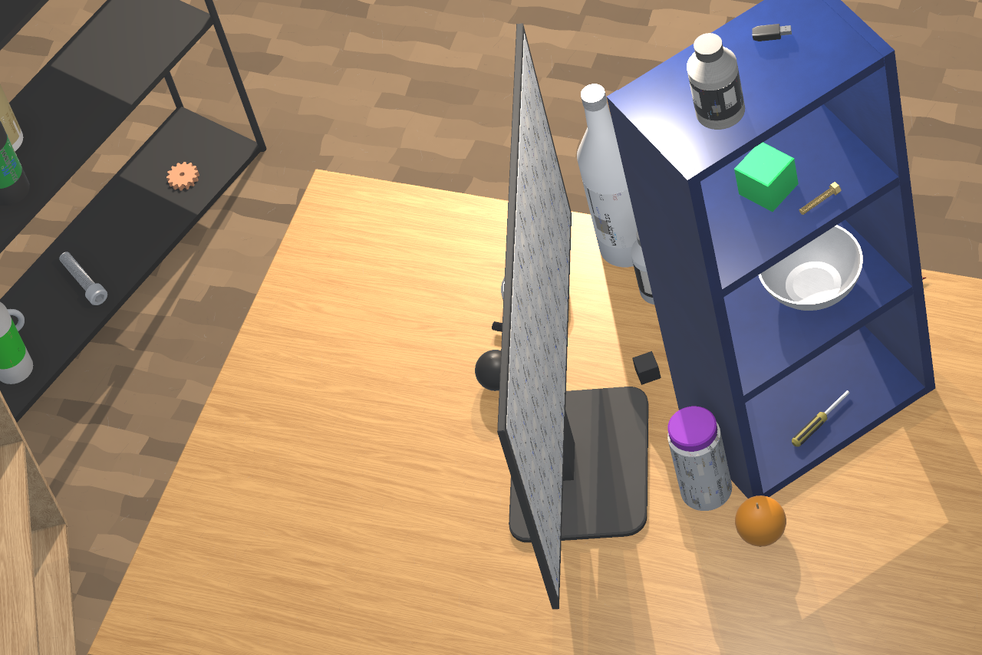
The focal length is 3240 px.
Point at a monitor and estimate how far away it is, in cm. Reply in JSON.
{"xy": [541, 422], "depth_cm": 369.9}
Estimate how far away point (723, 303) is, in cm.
361.6
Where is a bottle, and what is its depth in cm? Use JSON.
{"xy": [605, 181], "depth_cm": 404.5}
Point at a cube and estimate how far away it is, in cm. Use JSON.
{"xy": [766, 176], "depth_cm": 362.0}
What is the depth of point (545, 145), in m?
3.89
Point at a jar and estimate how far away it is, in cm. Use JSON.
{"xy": [699, 459], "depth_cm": 384.2}
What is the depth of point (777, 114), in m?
3.47
